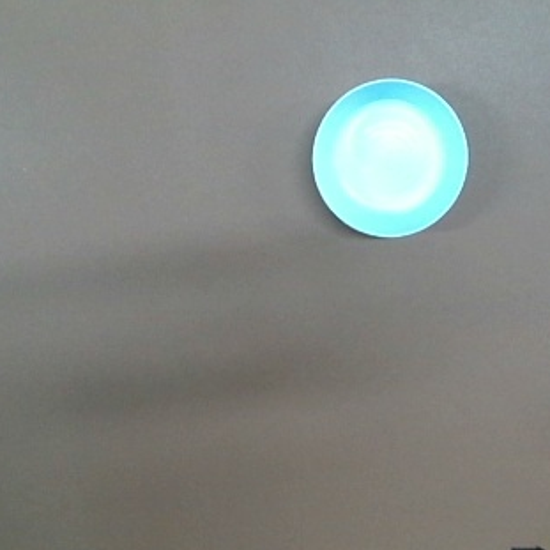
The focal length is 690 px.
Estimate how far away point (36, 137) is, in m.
0.57
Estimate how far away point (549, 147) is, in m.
0.56
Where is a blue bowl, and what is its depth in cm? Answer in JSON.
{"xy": [389, 158], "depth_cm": 56.4}
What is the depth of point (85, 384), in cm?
62.7
